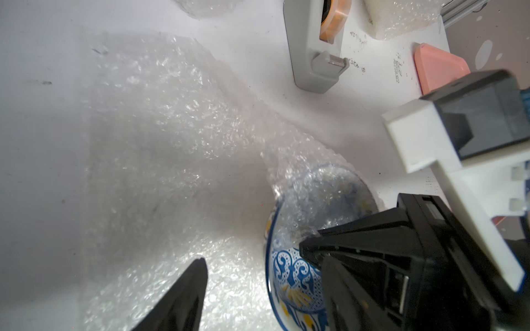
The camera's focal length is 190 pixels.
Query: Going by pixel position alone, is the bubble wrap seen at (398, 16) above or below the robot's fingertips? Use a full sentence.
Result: In the 2D image, the bubble wrap seen at (398, 16) is above the robot's fingertips.
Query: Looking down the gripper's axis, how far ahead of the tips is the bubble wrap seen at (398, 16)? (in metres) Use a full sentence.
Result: The forward offset of the bubble wrap seen at (398, 16) from the gripper's fingertips along the gripper's pointing direction is 0.255m.
